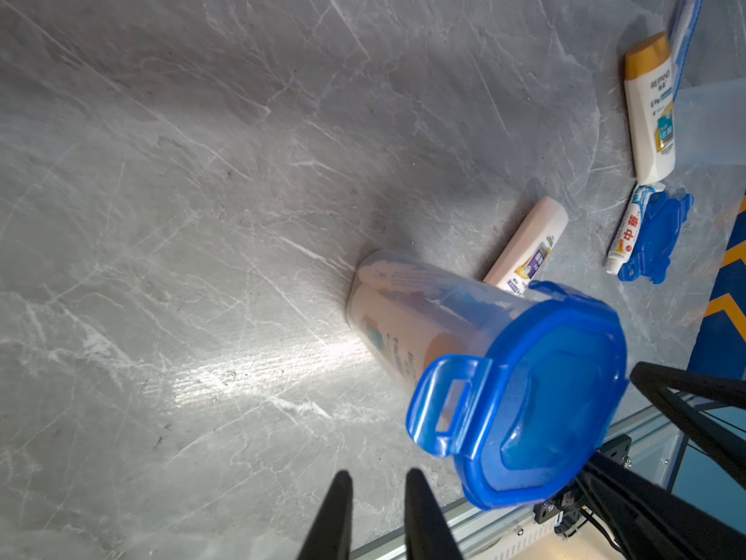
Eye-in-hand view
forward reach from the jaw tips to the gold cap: 11.1 in
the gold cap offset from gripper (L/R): 9.0 in right
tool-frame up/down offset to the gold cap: 5.1 in up
